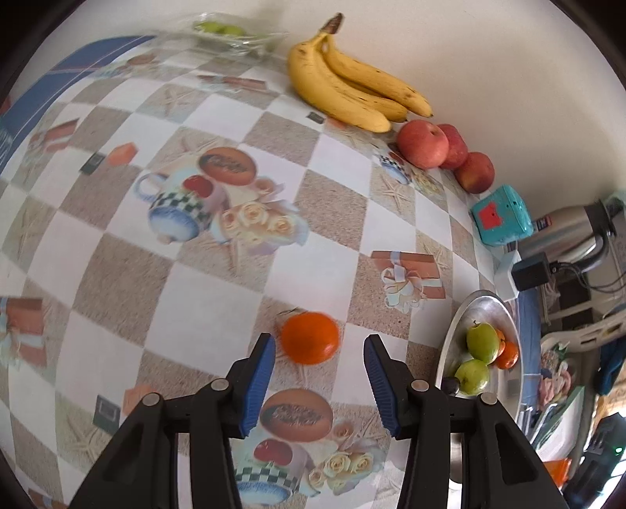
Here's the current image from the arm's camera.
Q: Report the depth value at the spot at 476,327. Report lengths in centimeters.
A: ~22.0 cm
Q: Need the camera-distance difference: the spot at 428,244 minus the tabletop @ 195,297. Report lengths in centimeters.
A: ~10.6 cm
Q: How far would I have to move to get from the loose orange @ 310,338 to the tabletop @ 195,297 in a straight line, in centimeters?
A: ~7.7 cm
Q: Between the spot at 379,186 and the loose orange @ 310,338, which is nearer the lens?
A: the loose orange @ 310,338
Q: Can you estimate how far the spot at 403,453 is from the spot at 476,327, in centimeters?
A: ~15.4 cm
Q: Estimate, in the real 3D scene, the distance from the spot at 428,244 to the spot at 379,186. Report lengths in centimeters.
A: ~8.4 cm
